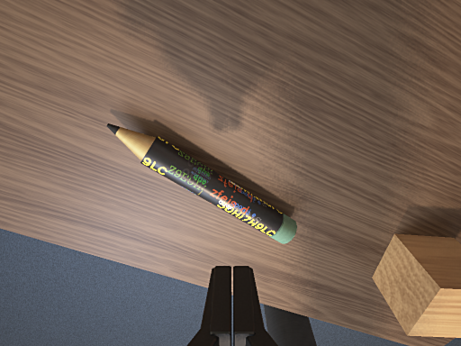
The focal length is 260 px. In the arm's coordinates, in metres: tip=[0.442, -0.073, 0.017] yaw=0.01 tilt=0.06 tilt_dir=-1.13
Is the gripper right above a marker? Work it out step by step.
Marker: pixel (207, 184)
Going straight down, the gripper lands at: (229, 199)
Error right in the image ≈ -0.013 m
Error up in the image ≈ 0.010 m
Image right, in the arm's axes = (cos(yaw), sin(yaw)) = (cos(0.01), sin(0.01)) = (1.000, 0.010)
Image up, in the arm's axes = (-sin(yaw), cos(yaw)) = (-0.010, 1.000)
Move = error right × image right + error up × image up = -0.013 × (1.000, 0.010) + 0.010 × (-0.010, 1.000) = (-0.013, 0.010) m
Target = tip + move = (0.442, -0.073) + (-0.013, 0.010) = (0.429, -0.063) m
Distance to move = √((-0.013)² + 0.010²) = 0.016 m
Lined up (within 0.02 m)? 0.016 < 0.02, so yes
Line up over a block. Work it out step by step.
Block: pixel (422, 284)
Going straight down, the gripper lands at: (229, 199)
Error right in the image ≈ 0.127 m
Error up in the image ≈ -0.056 m
Image right, in the arm's axes = (cos(yaw), sin(yaw)) = (cos(0.01), sin(0.01)) = (1.000, 0.010)
Image up, in the arm's axes = (-sin(yaw), cos(yaw)) = (-0.010, 1.000)
Move = error right × image right + error up × image up = 0.127 × (1.000, 0.010) + (-0.056) × (-0.010, 1.000) = (0.128, -0.055) m
Target = tip + move = (0.442, -0.073) + (0.128, -0.055) = (0.570, -0.128) m
Distance to move = √(0.128² + (-0.055)²) = 0.139 m
Lined up already (within 0.02 m)? 0.139 ≥ 0.02, so no
